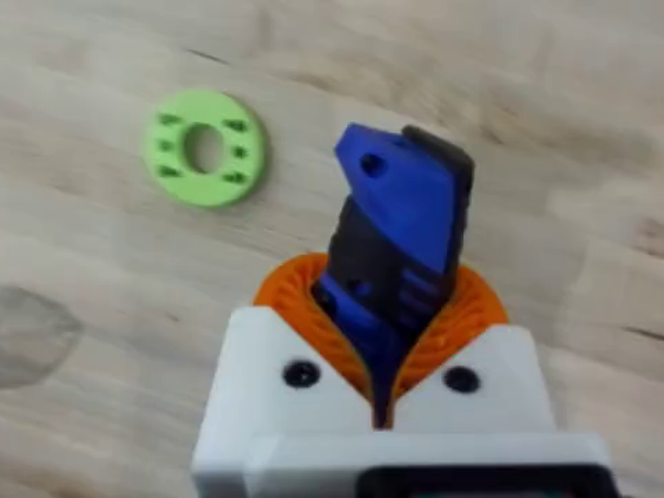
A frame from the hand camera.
> Determine whether pixel (163, 419) or pixel (435, 98) is closer to the camera. Use a full sentence.
Checking pixel (163, 419) against pixel (435, 98), the one with less depth is pixel (435, 98).
> Let me know the depth of pixel (114, 80). Use inches. Round it. Use a full sentence.
From the lens, pixel (114, 80) is about 16 inches away.
> Where along the depth axis is pixel (105, 64), counting from the camera (inches)? Round it. Use a full sentence.
Pixel (105, 64) appears at a camera distance of 16 inches.
